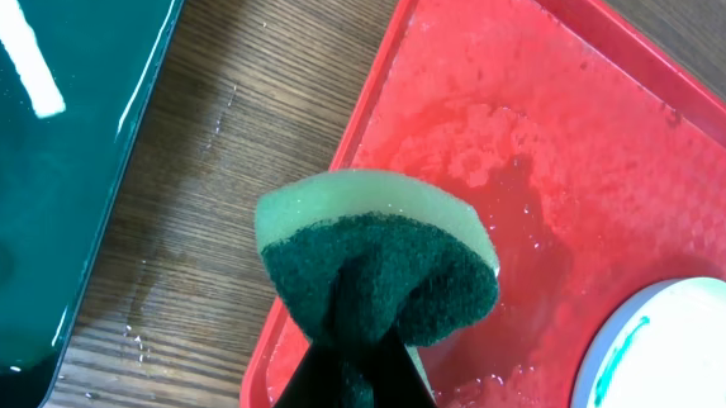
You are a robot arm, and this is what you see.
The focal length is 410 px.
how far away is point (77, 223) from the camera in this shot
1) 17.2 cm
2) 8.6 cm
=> 1
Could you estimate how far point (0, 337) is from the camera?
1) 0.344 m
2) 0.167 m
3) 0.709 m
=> 2
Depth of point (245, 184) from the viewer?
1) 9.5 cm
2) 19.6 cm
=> 2
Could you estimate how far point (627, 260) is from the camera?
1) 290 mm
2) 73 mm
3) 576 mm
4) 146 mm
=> 1
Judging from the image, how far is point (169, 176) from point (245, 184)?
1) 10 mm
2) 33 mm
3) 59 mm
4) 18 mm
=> 2
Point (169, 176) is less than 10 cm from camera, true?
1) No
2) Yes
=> 1
